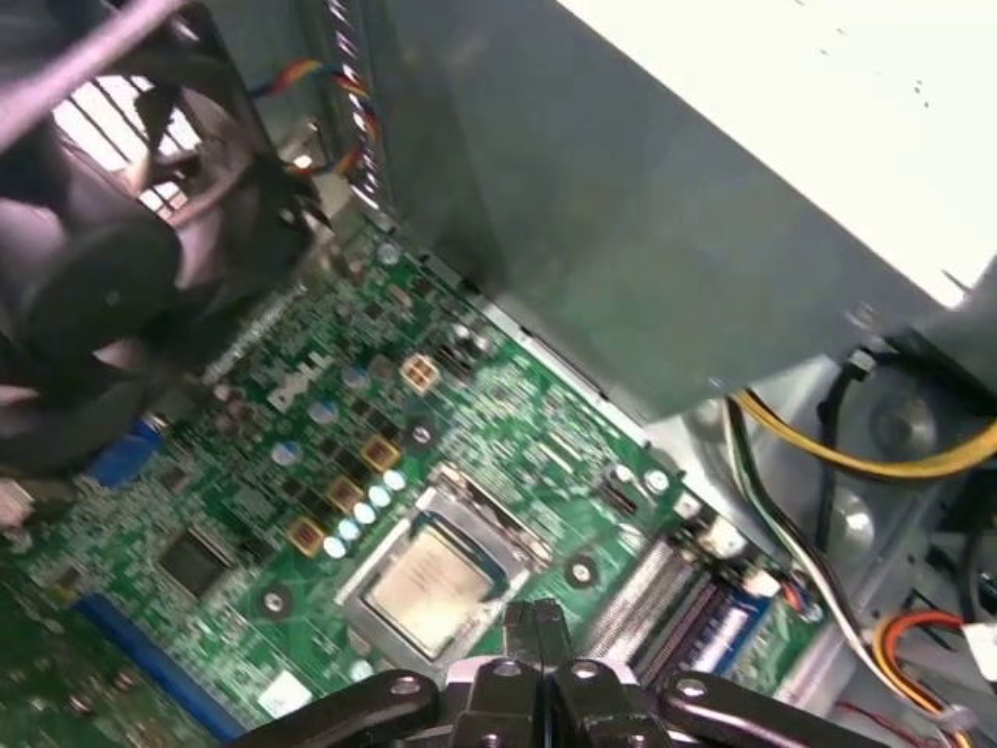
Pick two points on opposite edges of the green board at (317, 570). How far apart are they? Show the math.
Actual span: about 15.9 cm
Opposite edges: (213, 696), (512, 338)
Apparent span = sqrt((512 - 213)^2 + (696 - 338)^2) = 466 px
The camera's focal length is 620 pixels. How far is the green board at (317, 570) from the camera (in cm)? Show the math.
Distance from the camera = focal length * actual span / apparent span = 620 * 15.9 / 466 = 21.2 cm
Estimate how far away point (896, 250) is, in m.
0.095
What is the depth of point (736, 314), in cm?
13.6
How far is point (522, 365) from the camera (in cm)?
23.3
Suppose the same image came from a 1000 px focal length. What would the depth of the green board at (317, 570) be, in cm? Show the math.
Distance from the camera = focal length * actual span / apparent span = 1000 * 15.9 / 466 = 34.1 cm
